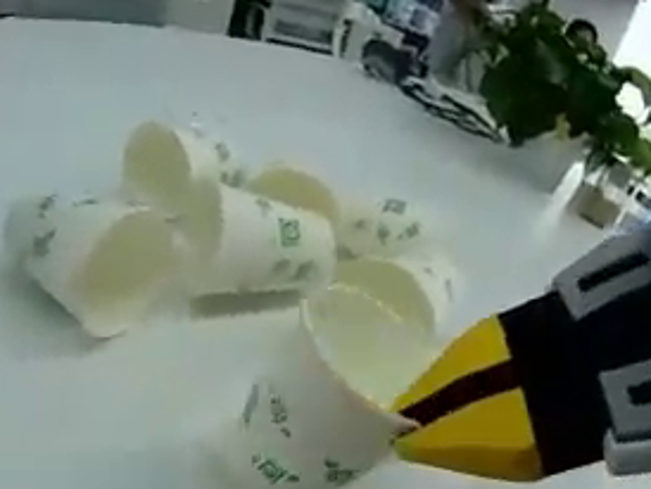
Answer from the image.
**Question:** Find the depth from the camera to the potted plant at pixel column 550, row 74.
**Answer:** 0.713 m

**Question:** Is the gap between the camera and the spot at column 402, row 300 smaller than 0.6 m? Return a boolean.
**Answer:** True

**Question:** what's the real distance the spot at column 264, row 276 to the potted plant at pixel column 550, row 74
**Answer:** 0.642 m

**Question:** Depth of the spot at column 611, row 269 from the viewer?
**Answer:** 0.151 m

